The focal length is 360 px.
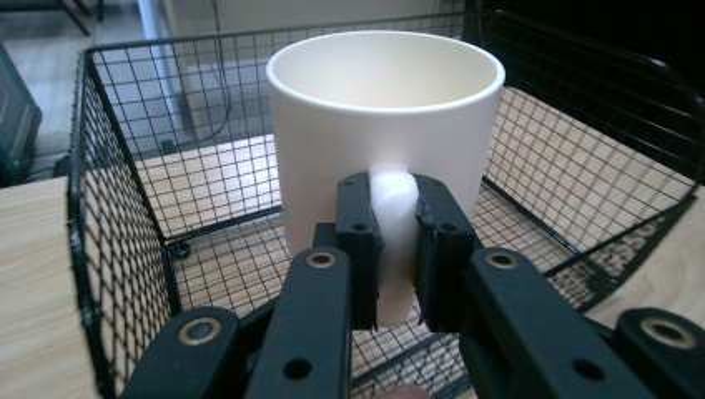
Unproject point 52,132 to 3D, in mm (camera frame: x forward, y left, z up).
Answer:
(1537, 1290, 291)

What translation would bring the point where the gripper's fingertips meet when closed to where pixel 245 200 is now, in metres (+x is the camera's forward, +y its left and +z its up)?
(0.240, 0.114, 0.001)

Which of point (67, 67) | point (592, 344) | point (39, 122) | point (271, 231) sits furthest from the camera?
point (67, 67)

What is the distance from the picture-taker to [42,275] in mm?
278

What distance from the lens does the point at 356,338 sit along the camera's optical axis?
9.98 inches

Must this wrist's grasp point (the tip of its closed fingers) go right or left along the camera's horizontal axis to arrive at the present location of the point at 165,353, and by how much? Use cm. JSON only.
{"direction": "left", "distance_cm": 3.8}

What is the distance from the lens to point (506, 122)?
0.50 meters

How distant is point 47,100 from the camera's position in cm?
173.3

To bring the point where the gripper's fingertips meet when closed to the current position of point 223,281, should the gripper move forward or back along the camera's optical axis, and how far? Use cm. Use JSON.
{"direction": "forward", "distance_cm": 17.0}

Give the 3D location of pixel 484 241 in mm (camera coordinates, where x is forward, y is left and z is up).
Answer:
(328, -120, -38)

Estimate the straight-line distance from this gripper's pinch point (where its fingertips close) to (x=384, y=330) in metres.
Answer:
0.17

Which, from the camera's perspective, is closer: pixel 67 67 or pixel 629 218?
pixel 629 218

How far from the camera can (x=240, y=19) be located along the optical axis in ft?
3.50

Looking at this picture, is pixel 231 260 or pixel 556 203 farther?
pixel 556 203

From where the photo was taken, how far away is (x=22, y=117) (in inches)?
56.32

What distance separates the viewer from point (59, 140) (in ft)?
4.89

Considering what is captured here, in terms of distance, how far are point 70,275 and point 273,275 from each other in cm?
15.7

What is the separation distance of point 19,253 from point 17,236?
0.85 inches

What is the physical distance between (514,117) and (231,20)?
907mm

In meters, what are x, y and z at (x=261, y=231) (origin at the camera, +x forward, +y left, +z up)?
(0.321, 0.081, -0.028)

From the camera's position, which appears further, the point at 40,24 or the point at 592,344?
the point at 40,24

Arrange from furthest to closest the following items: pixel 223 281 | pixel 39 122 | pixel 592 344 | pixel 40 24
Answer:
pixel 40 24 > pixel 39 122 > pixel 223 281 > pixel 592 344

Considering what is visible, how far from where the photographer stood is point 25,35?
2.33 metres

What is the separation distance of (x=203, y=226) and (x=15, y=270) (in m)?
0.14

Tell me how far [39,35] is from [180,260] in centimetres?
301.1

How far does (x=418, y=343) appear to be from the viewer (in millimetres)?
250

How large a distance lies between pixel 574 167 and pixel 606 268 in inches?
7.12
